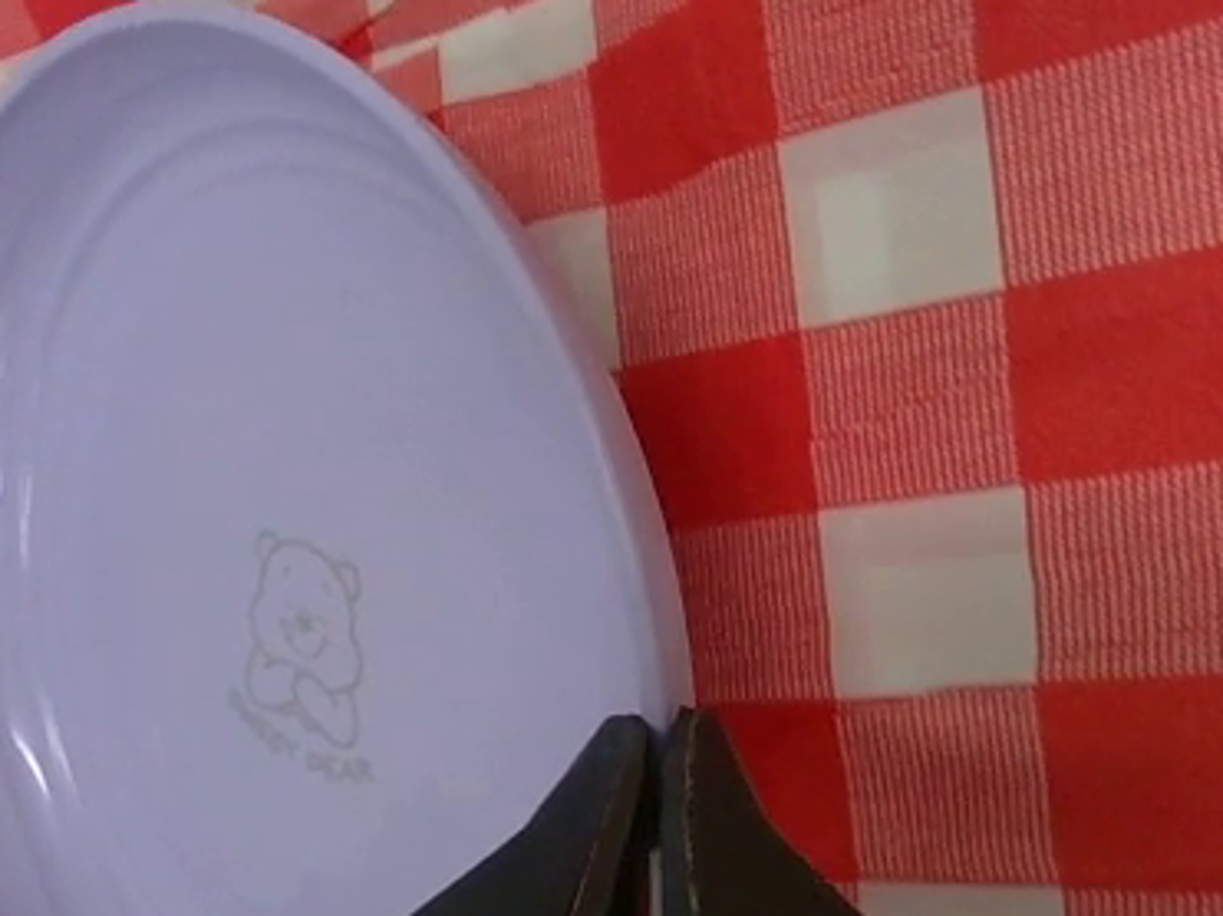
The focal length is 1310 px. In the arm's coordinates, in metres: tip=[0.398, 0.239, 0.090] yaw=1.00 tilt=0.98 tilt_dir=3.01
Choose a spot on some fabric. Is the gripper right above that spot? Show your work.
Fabric: pixel (1148, 235)
Going straight down, the gripper lands at: (861, 697)
Gap right in the image ~ 0.043 m
Gap up in the image ~ 0.061 m
Image right, in the arm's axes = (cos(yaw), sin(yaw)) = (cos(1.00), sin(1.00)) = (0.540, 0.841)
Image up, in the arm's axes = (-sin(yaw), cos(yaw)) = (-0.841, 0.540)
Move = gap right * image right + gap up * image up = 0.043 * (0.540, 0.841) + 0.061 * (-0.841, 0.540) = (-0.028, 0.069) m
Target = tip + move = (0.398, 0.239) + (-0.028, 0.069) = (0.370, 0.308) m
Distance to move = sqrt((-0.028)**2 + 0.069**2) = 0.074 m
Lined up (within 0.02 m)? 0.074 >= 0.02, so no
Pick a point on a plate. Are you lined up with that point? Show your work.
Plate: pixel (285, 574)
Going straight down, the gripper lands at: (861, 697)
Gap right in the image ~ -0.095 m
Gap up in the image ~ 0.019 m
Image right, in the arm's axes = (cos(yaw), sin(yaw)) = (cos(1.00), sin(1.00)) = (0.540, 0.841)
Image up, in the arm's axes = (-sin(yaw), cos(yaw)) = (-0.841, 0.540)
Move = gap right * image right + gap up * image up = -0.095 * (0.540, 0.841) + 0.019 * (-0.841, 0.540) = (-0.067, -0.070) m
Target = tip + move = (0.398, 0.239) + (-0.067, -0.070) = (0.331, 0.169) m
Distance to move = sqrt((-0.067)**2 + (-0.070)**2) = 0.097 m
Lined up (within 0.02 m)? 0.097 >= 0.02, so no
